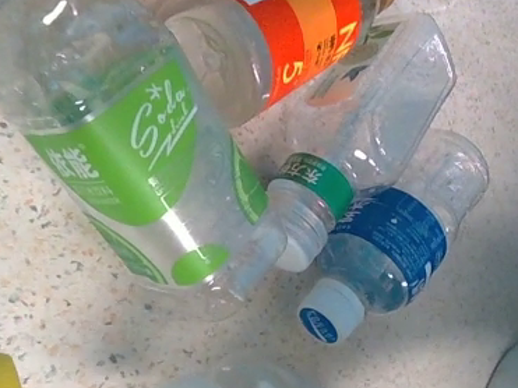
Question: If someone said the blue-labelled bottle seen at x=394, y=250 is farther from the camera than the green-labelled bottle seen at x=119, y=163, would they be wrong or right?
Answer: right

Question: In a top-to-bottom list of what's in the photo, would the blue-labelled bottle seen at x=394, y=250 be placed after the green-labelled bottle seen at x=119, y=163?
Answer: yes

Question: Does the left side of the frame lie nearer to the blue-labelled bottle seen at x=394, y=250 than the right side does?
Answer: no

Question: When painting this scene from back to front, would the green-labelled bottle seen at x=119, y=163 be painted before the blue-labelled bottle seen at x=394, y=250?
Answer: no

Question: If the camera panned left, would the green-labelled bottle seen at x=119, y=163's distance from the centre of the view grow?
Answer: no

